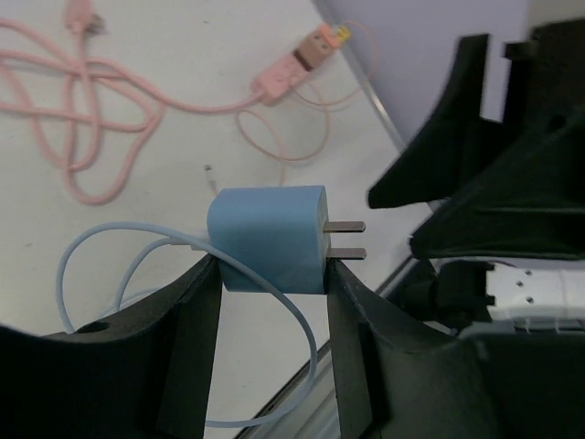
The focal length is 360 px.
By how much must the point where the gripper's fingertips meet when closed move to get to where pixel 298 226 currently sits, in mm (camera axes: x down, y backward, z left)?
(-16, 24, -8)

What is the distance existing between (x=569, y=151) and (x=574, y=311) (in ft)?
1.159

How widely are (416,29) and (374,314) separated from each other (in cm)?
72.6

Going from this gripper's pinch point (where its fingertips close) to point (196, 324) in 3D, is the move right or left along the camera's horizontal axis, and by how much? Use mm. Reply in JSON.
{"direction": "left", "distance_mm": 21}

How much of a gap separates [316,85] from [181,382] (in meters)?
0.615

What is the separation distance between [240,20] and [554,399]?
649 millimetres

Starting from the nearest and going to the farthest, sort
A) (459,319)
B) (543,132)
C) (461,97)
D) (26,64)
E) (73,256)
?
1. (543,132)
2. (461,97)
3. (73,256)
4. (26,64)
5. (459,319)

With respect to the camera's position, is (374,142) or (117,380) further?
(374,142)

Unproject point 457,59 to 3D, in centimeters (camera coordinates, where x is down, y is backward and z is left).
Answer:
(-10.0, -22.0, -10.3)

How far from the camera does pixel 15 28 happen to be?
381 mm

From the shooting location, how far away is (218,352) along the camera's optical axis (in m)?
0.406

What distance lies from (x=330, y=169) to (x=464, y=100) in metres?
0.374

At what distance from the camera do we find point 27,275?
0.328 metres

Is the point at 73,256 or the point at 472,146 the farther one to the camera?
the point at 73,256

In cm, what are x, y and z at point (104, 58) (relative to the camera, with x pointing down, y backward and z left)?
(-19.8, -42.9, 22.6)

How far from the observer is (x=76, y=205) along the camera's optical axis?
1.203ft

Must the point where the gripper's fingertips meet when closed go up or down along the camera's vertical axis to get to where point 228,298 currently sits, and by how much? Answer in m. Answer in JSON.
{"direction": "down", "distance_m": 0.075}

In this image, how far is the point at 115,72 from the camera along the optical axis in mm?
425

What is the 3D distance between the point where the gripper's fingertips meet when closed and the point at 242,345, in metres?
0.310

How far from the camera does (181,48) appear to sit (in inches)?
19.44

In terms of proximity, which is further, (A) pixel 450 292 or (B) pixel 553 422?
(A) pixel 450 292

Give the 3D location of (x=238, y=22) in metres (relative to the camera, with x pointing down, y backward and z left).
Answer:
(-0.319, -0.568, 0.085)

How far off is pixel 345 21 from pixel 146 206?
0.601m

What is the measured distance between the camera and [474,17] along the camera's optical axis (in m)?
0.594

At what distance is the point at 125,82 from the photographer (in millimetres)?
433

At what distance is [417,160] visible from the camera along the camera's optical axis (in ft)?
0.753

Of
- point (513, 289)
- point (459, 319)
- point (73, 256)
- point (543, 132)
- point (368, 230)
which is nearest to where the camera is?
point (543, 132)
